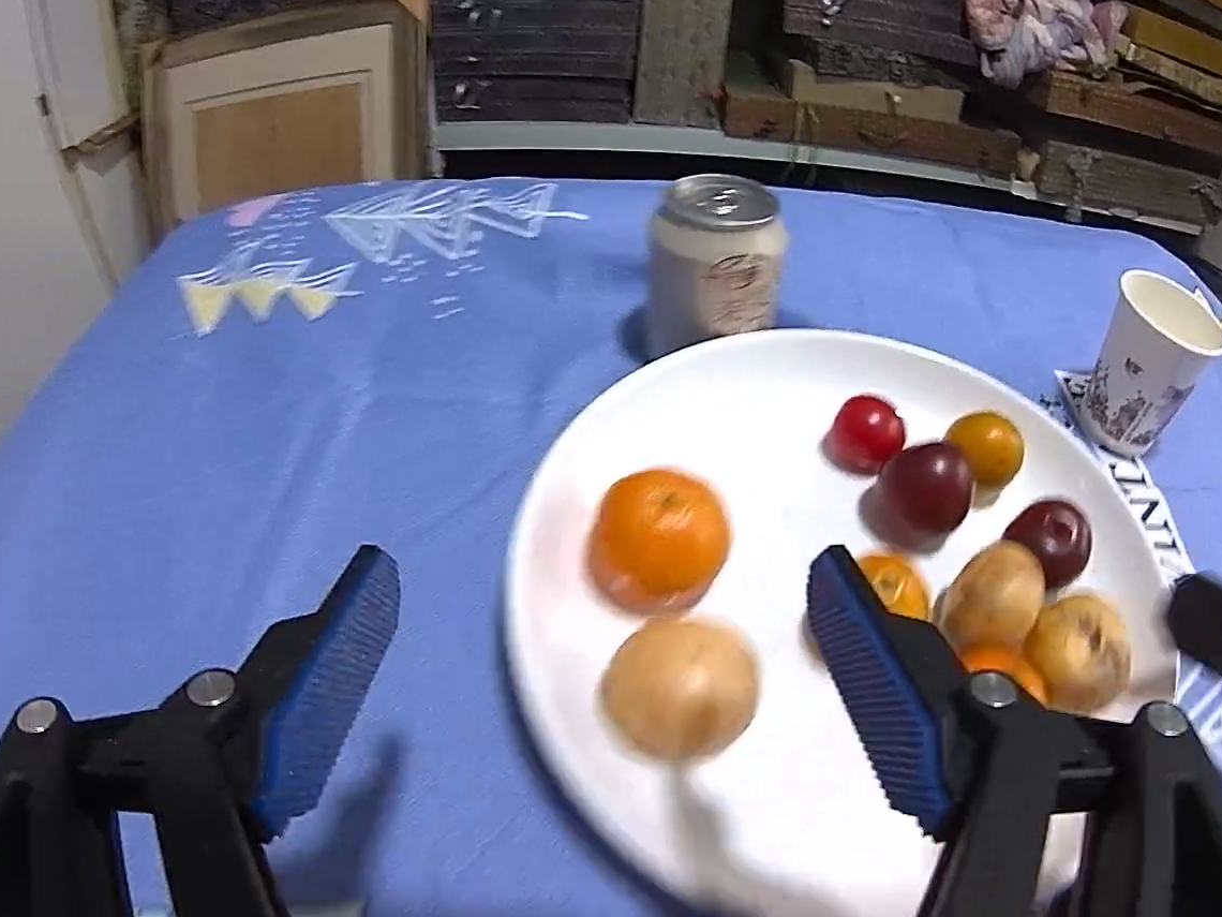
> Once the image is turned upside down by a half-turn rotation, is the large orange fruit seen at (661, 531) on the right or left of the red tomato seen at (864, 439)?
right
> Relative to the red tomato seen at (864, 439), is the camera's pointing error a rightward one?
no
